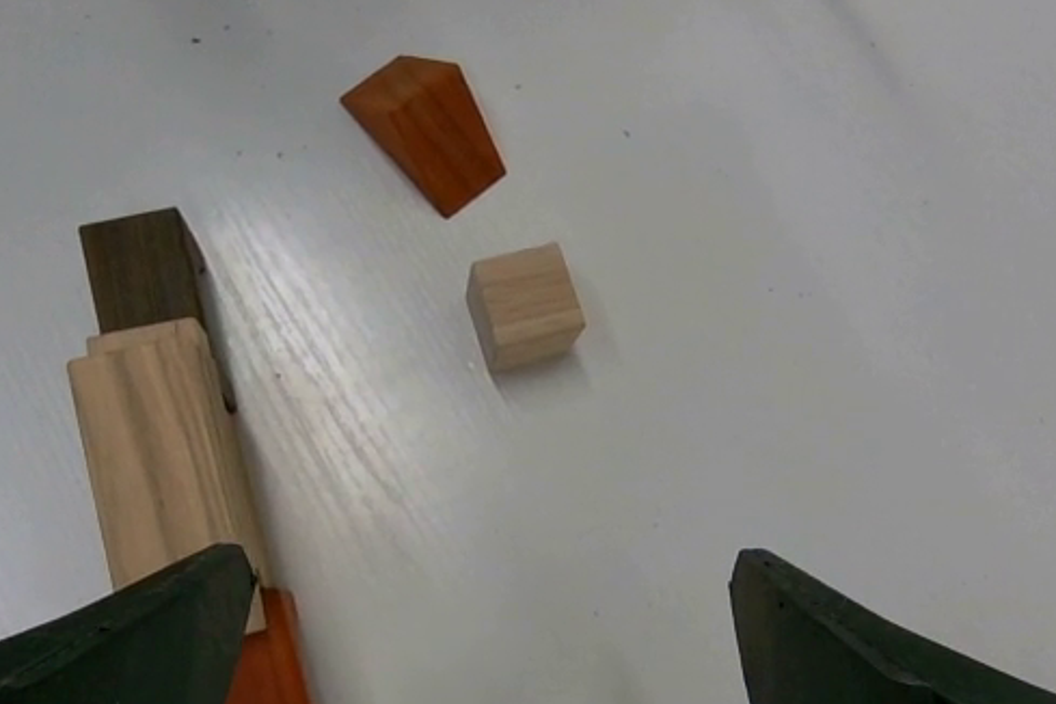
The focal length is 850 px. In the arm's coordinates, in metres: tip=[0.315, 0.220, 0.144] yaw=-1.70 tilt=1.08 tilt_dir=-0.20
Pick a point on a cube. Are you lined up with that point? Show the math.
Cube: pixel (523, 301)
Going straight down, the gripper lands at: (449, 596)
Offset right in the image ≈ 0.020 m
Offset up in the image ≈ 0.090 m
Image right, in the arm's axes = (cos(yaw), sin(yaw)) = (cos(-1.70), sin(-1.70)) = (-0.129, -0.992)
Image up, in the arm's axes = (-sin(yaw), cos(yaw)) = (0.992, -0.129)
Move = offset right × image right + offset up × image up = 0.020 × (-0.129, -0.992) + 0.090 × (0.992, -0.129) = (0.087, -0.031) m
Goal = tip + move = (0.315, 0.220) + (0.087, -0.031) = (0.402, 0.189) m
Length of the move = √(0.087² + (-0.031)²) = 0.092 m
Lined up (within 0.02 m)? 0.092 ≥ 0.02, so no
